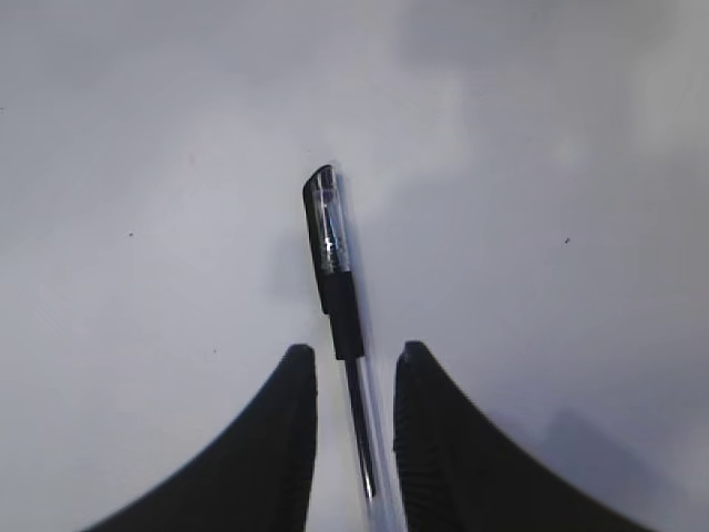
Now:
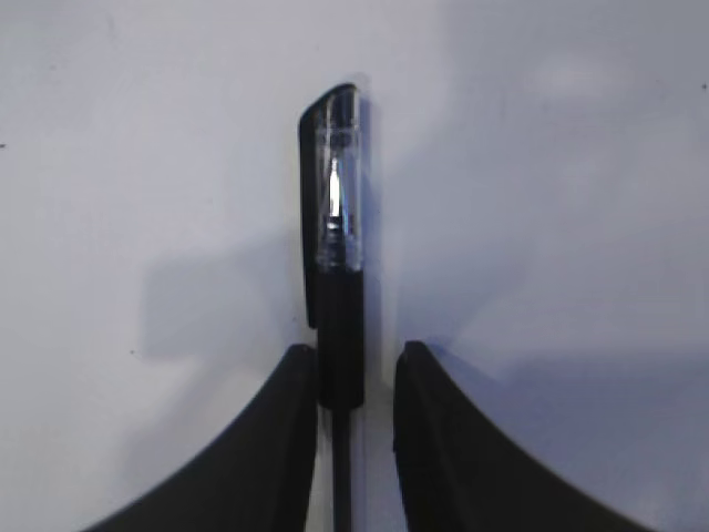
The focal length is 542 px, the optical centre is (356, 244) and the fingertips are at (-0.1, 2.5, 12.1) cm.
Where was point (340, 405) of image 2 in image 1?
[349, 356]
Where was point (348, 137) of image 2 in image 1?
[331, 194]
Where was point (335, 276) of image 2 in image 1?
[335, 275]
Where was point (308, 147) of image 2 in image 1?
[309, 203]
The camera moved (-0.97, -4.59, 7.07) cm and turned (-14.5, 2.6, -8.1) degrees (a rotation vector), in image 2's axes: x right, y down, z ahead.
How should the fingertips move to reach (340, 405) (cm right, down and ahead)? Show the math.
Match in image 1: (349, 356)
Lens distortion: small
With the camera's turn undone = (349, 356) rotated by (14.5, -2.6, 8.1) degrees = (319, 214)
Parallax in y = 214 − 405 = -191 px
Pixels from centre = 214 − 244 = -30 px
Depth = (focal length × move down − pixels from centre × move ahead) ÷ parallax = (542 × (-4.59) − (-30) × 7.07) ÷ (-191) = (-2487.78 − (-212.1)) ÷ (-191) = -2275.68 ÷ (-191) = 11.9 cm
Right of the camera = (x − centre x) × depth ÷ focal length = (340 − 356) × 11.9 ÷ 542 = -0.4 cm
Down from the camera = (y − centre y) × depth ÷ focal length = (405 − 244) × 11.9 ÷ 542 = 3.5 cm
From the fingertips = (right, down, depth) − fingertips = (-0.4, 3.5, 11.9) − (-0.1, 2.5, 12.1) = (-0.3, 1.0, -0.2) cm
Would the fingertips close on that exact spot? yes
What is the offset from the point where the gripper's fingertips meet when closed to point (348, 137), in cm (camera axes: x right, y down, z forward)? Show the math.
Match in image 1: (331, 194)
Lens distortion: small
With the camera's turn undone = (331, 194) rotated by (14.5, -2.6, 8.1) degrees = (322, 44)
Parallax in y = 44 − 137 = -93 px
Pixels from centre = 44 − 244 = -200 px
Depth = (focal length × move down − pixels from centre × move ahead) ÷ parallax = (542 × (-4.59) − (-200) × 7.07) ÷ (-93) = (-2487.78 − (-1414)) ÷ (-93) = -1073.78 ÷ (-93) = 11.5 cm
Right of the camera = (x − centre x) × depth ÷ focal length = (348 − 356) × 11.5 ÷ 542 = -0.2 cm
Down from the camera = (y − centre y) × depth ÷ focal length = (137 − 244) × 11.5 ÷ 542 = -2.3 cm
From the fingertips = (right, down, depth) − fingertips = (-0.2, -2.3, 11.5) − (-0.1, 2.5, 12.1) = (-0.1, -4.8, -0.6) cm
Would the fingertips close on that exact spot? no
